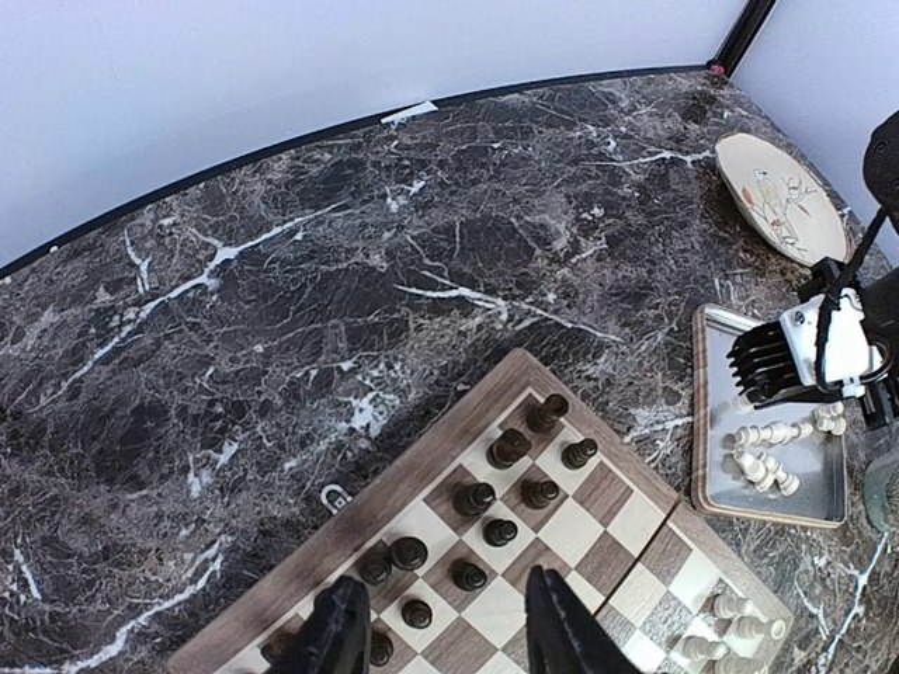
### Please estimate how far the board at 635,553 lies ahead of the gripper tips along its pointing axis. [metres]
About 0.114 m

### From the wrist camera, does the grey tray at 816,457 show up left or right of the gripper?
Right

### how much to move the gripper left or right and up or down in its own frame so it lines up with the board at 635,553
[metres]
0.114 m right, then 0.130 m down

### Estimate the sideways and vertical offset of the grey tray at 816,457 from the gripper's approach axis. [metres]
0.324 m right, then 0.135 m down

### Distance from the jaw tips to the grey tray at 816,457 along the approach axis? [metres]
About 0.188 m

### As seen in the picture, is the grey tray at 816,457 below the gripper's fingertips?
No

